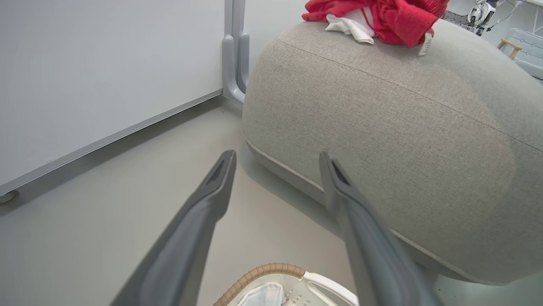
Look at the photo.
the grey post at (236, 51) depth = 0.639 meters
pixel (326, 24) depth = 0.358 meters
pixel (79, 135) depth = 0.395 meters
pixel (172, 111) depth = 0.561 meters
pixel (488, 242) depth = 0.267 meters
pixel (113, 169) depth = 0.472 meters
